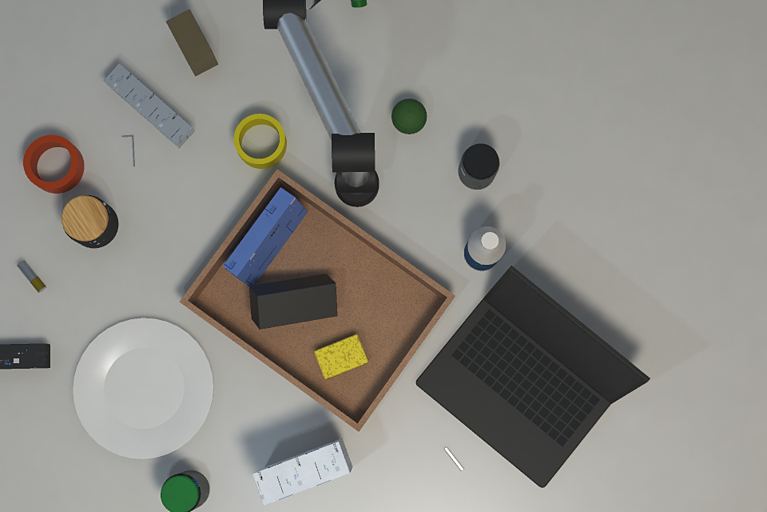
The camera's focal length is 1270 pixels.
How far is the box located at (149,106) from me, looking through this camera? In metres, please.
Answer: Close to 2.38 m.
How far is the jar located at (478,166) from me, looking through this camera? In metres, please.
Answer: Close to 2.30 m.
How far is the roll of tape located at (256,122) from me, looking through this camera? In metres, please.
Answer: Close to 2.39 m.
Can you tell whether the jar located at (478,166) is broader than 0.14 m? True or false?
Answer: False.
Grasp planning: width of the roll of tape located at (256,122)? In metres, please.
Answer: The roll of tape located at (256,122): about 0.09 m.
